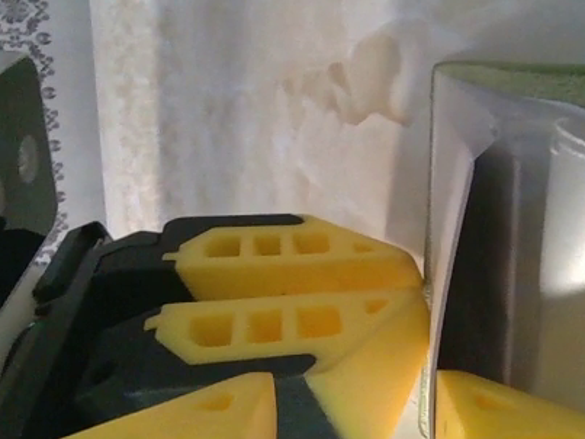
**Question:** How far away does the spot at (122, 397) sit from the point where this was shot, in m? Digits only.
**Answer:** 0.117

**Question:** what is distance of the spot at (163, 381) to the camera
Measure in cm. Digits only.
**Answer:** 11.6

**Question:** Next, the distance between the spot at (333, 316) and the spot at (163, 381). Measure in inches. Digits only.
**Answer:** 1.5

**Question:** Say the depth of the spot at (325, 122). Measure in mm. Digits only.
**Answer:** 197

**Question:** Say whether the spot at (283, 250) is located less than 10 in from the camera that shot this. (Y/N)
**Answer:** Y.

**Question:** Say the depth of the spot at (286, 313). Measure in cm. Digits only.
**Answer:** 13.2

